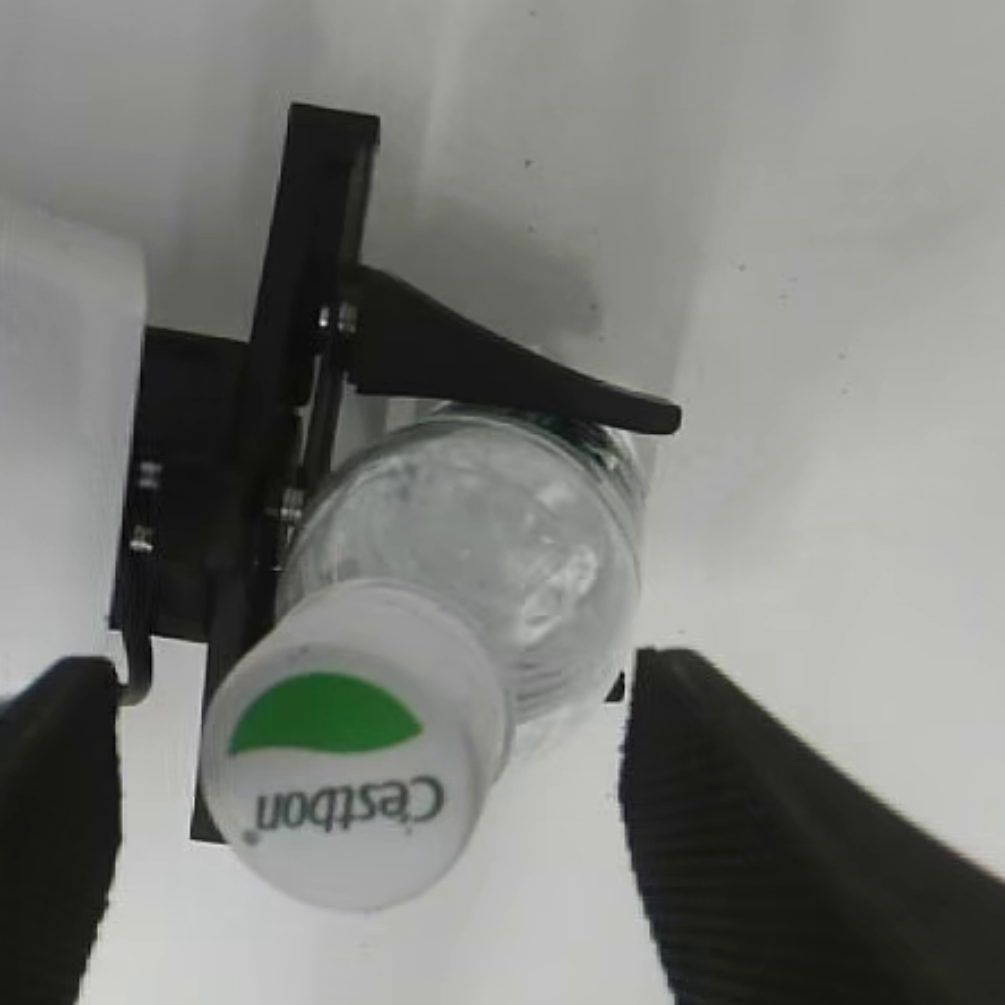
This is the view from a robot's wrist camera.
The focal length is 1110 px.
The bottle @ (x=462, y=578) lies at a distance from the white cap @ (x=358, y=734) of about 0.056m.
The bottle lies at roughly 0.160m from the camera.
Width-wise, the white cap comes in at 0.033m.
